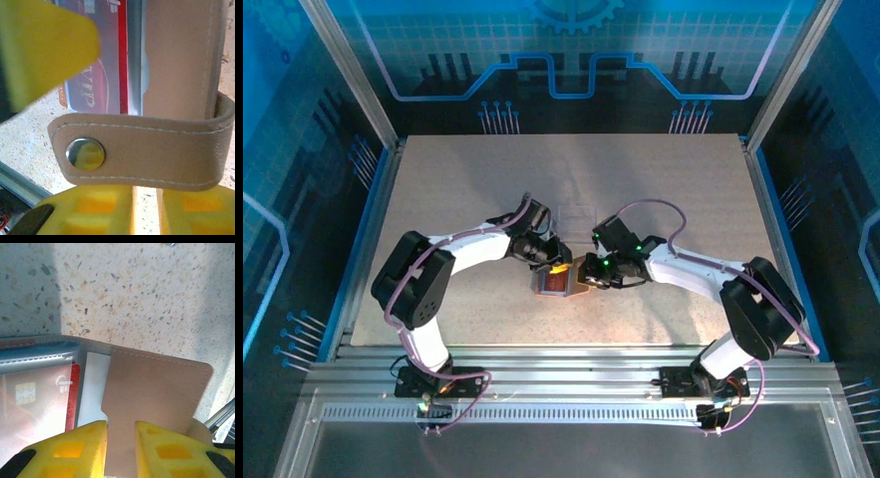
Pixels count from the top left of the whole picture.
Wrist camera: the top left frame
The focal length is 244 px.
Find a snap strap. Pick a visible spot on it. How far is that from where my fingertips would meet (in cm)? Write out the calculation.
Where the fingertips would meet: at (146, 178), depth ≈ 9.3 cm
Snap strap: at (148, 148), depth ≈ 5.8 cm
Ahead = object depth − fingertip depth = 5.8 − 9.3 = -3.5 cm
Right of the fingertips ≈ 0.0 cm
Down from the fingertips ≈ -2.0 cm
Straight-line distance = √(ahead² + right² + down²) = √((-3.5)² + 0.0² + (-2.0)²) = 4.0 cm
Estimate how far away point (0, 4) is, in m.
0.062
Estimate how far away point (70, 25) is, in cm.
8.1
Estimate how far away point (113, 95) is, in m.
0.128
